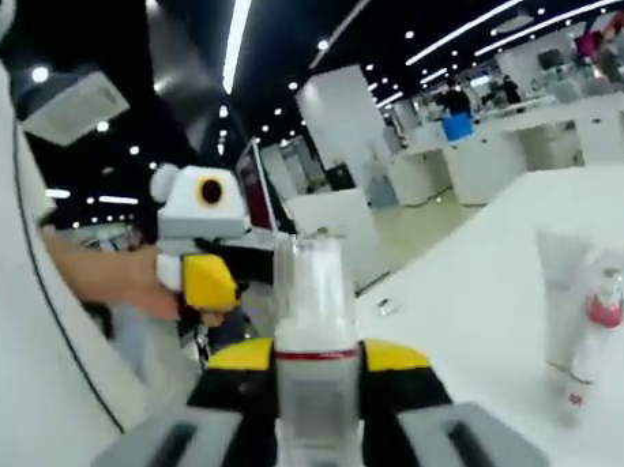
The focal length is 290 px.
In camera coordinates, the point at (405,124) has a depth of 4.78 meters.
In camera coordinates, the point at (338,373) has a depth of 0.08 meters.
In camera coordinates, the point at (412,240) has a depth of 2.65 meters.
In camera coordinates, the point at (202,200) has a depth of 0.23 meters.
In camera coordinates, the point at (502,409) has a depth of 0.22 meters.
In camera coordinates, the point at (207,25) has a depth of 2.12 meters.
